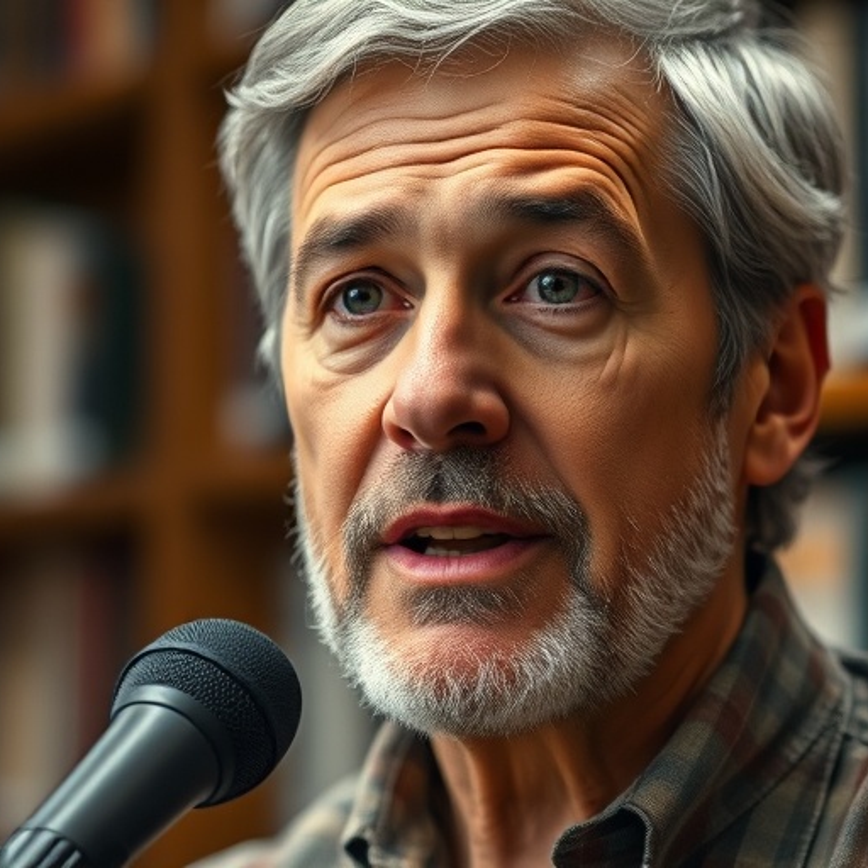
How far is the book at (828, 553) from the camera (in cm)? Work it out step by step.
Endpoints: (830, 478), (829, 644)
Actual span ≈ 5.5 cm
Span in the image = √((830 - 829)² + (644 - 478)²) = 166 px
Focal length ≈ 6100 px
Distance = focal length · actual span / span in the image = 6100 · 5.5 / 166 = 202.1 cm
